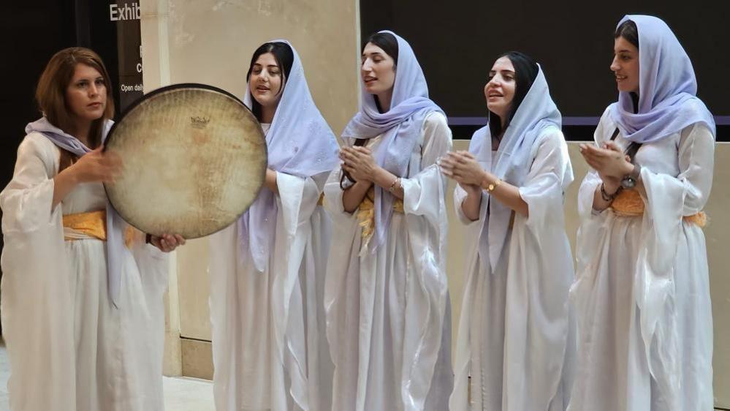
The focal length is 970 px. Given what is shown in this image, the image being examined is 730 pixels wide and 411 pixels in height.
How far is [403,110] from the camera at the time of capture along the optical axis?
428 cm

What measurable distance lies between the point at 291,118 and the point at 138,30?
1998 mm

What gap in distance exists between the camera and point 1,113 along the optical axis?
25.3 ft

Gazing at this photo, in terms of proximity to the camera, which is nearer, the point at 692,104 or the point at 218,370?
the point at 692,104

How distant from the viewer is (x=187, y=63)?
5.99 metres

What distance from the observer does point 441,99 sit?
5.62m

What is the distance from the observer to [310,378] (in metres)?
4.66

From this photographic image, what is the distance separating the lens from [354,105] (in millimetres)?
5539

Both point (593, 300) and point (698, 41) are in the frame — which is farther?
point (698, 41)

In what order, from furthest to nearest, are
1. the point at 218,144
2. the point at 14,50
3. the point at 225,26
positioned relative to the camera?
the point at 14,50 → the point at 225,26 → the point at 218,144

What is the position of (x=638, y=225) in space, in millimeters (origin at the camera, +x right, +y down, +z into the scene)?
(1089, 80, 3871)

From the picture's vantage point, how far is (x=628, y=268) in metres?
3.89

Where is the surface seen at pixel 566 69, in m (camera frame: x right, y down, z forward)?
(1.08, -0.73, 5.19)

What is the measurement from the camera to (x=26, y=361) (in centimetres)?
379

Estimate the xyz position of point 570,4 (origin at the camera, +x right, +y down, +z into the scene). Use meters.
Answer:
(1.09, -1.06, 5.14)

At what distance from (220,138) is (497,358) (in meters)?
1.51

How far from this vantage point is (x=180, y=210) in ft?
12.1

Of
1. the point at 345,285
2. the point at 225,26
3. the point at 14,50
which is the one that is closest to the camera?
the point at 345,285

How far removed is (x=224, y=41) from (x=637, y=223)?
9.80 feet

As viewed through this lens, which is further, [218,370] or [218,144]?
[218,370]

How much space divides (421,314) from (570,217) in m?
1.22

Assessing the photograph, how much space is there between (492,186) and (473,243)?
0.36 metres

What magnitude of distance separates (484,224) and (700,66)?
1495mm
